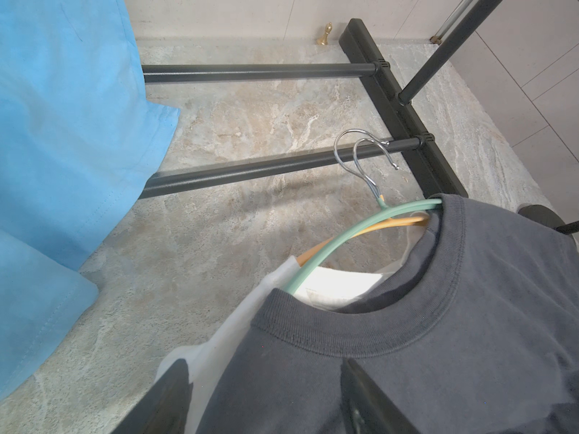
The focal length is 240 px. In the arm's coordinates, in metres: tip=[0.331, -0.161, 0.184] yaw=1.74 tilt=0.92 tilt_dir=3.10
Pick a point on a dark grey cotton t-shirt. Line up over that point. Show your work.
Dark grey cotton t-shirt: at (485, 338)
Going straight down, the gripper lands at: (248, 360)
Offset right in the picture ≈ 0.175 m
Offset up in the picture ≈ 0.011 m
Picture right, in the arm's axes = (cos(yaw), sin(yaw)) = (cos(1.74), sin(1.74)) = (-0.168, 0.986)
Picture up, in the arm's axes = (-sin(yaw), cos(yaw)) = (-0.986, -0.168)
Move = offset right * picture right + offset up * picture up = 0.175 * (-0.168, 0.986) + 0.011 * (-0.986, -0.168) = (-0.040, 0.171) m
Goal = tip + move = (0.331, -0.161) + (-0.040, 0.171) = (0.291, 0.010) m
Distance to move = sqrt((-0.040)^2 + 0.171^2) = 0.176 m
Lined up before the move (within 0.02 m)? 0.176 >= 0.02, so no
